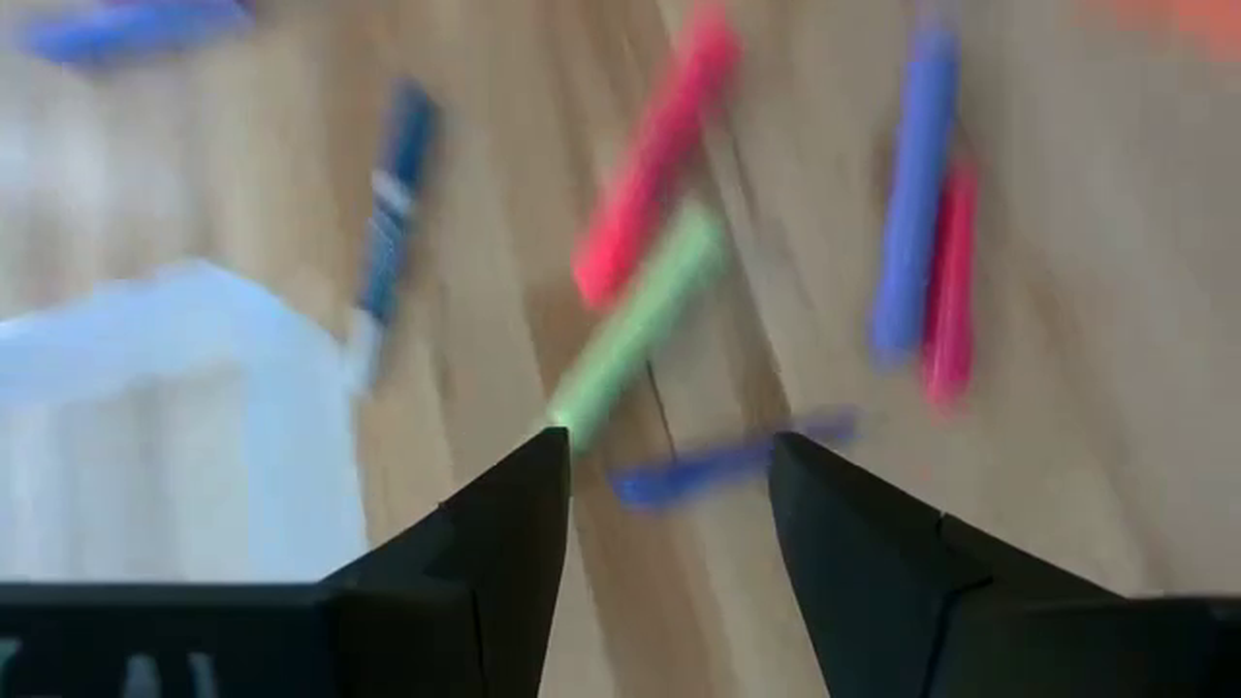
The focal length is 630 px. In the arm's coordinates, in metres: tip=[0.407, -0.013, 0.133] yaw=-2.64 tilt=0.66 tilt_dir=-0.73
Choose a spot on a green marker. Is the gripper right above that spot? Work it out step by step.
Green marker: at (631, 330)
Going straight down, the gripper lands at: (739, 496)
Offset right in the image ≈ -0.034 m
Offset up in the image ≈ 0.059 m
Image right, in the arm's axes = (cos(yaw), sin(yaw)) = (cos(-2.64), sin(-2.64)) = (-0.877, -0.481)
Image up, in the arm's axes = (-sin(yaw), cos(yaw)) = (0.481, -0.877)
Move = offset right × image right + offset up × image up = -0.034 × (-0.877, -0.481) + 0.059 × (0.481, -0.877) = (0.058, -0.035) m
Goal = tip + move = (0.407, -0.013) + (0.058, -0.035) = (0.465, -0.048) m
Distance to move = √(0.058² + (-0.035)²) = 0.068 m
Lined up (within 0.02 m)? 0.068 ≥ 0.02, so no
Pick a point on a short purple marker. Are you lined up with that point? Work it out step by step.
Short purple marker: at (728, 462)
Going straight down, the gripper lands at: (739, 496)
Offset right in the image ≈ -0.004 m
Offset up in the image ≈ 0.012 m
Image right, in the arm's axes = (cos(yaw), sin(yaw)) = (cos(-2.64), sin(-2.64)) = (-0.877, -0.481)
Image up, in the arm's axes = (-sin(yaw), cos(yaw)) = (0.481, -0.877)
Move = offset right × image right + offset up × image up = -0.004 × (-0.877, -0.481) + 0.012 × (0.481, -0.877) = (0.009, -0.009) m
Goal = tip + move = (0.407, -0.013) + (0.009, -0.009) = (0.416, -0.022) m
Distance to move = √(0.009² + (-0.009)²) = 0.013 m
Lined up (within 0.02 m)? 0.013 < 0.02, so yes
